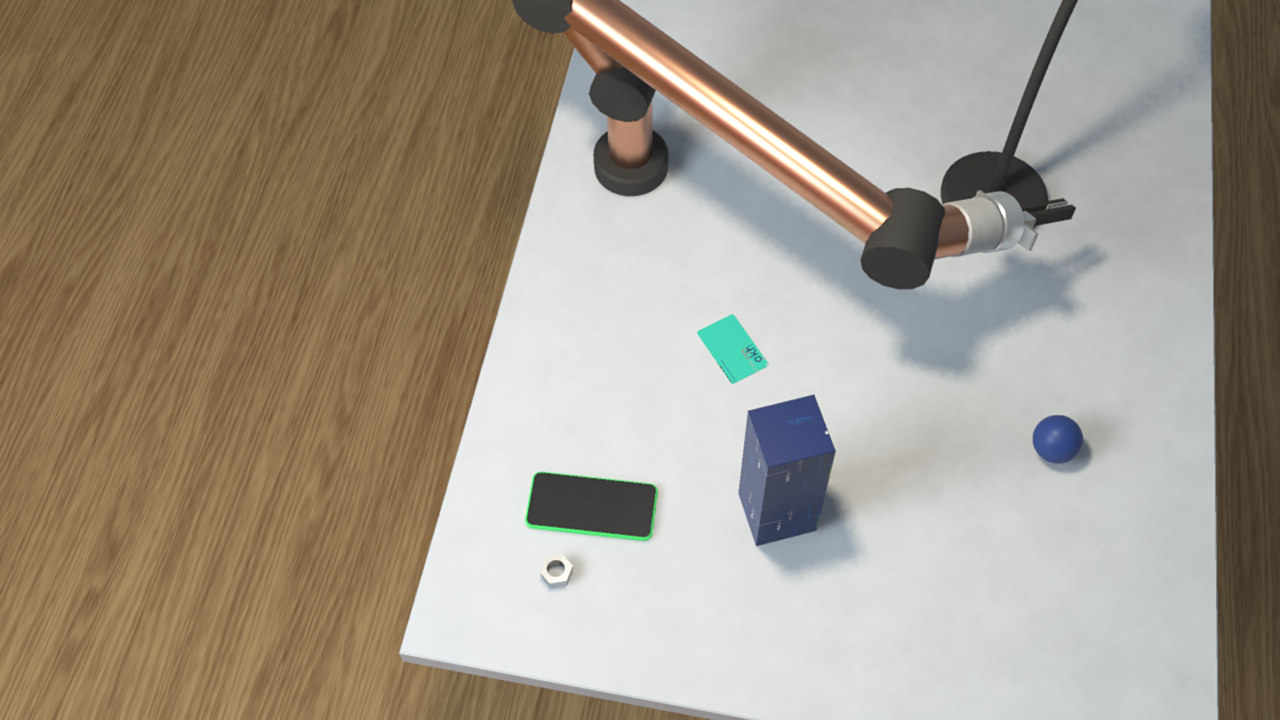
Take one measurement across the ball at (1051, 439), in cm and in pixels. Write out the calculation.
Real size ~ 5.5 cm
Edges: (1032, 439), (1082, 439)
Size in pixels = 1082 - 1032 = 50 px
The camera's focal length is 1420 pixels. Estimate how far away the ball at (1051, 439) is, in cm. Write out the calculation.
Depth = focal length * real size / size in pixels = 1420 * 5.5 / 50 = 156.2 cm
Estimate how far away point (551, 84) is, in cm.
309.1
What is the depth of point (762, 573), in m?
1.59
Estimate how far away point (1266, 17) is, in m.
3.17
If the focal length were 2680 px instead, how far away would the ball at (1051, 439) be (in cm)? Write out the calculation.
Depth = focal length * real size / size in pixels = 2680 * 5.5 / 50 = 294.8 cm
